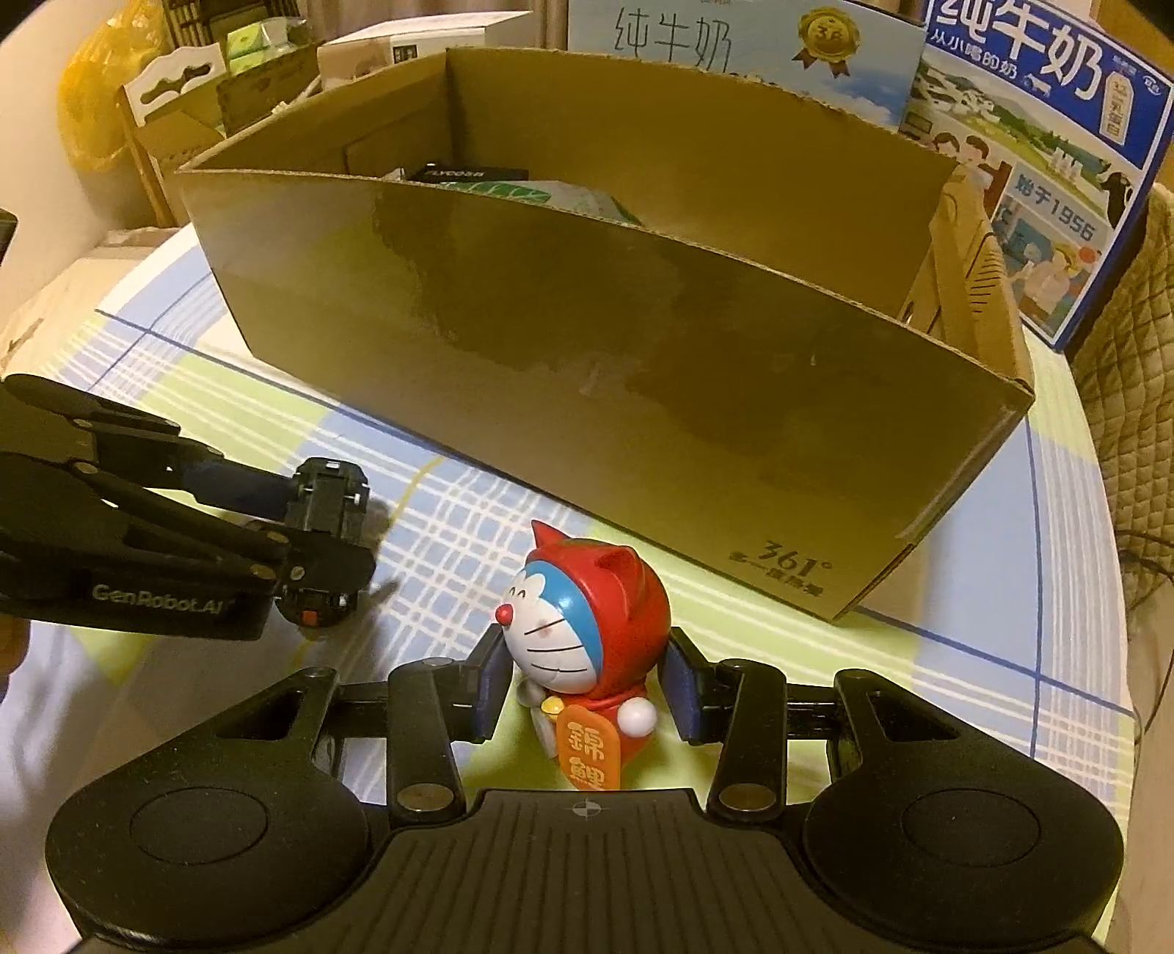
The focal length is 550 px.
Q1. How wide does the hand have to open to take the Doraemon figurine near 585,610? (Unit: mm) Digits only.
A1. 33

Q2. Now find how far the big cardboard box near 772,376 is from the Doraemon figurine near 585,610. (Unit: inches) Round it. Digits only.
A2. 3

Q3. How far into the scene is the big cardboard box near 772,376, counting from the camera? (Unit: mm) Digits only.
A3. 123

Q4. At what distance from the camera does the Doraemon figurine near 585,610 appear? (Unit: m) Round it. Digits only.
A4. 0.12

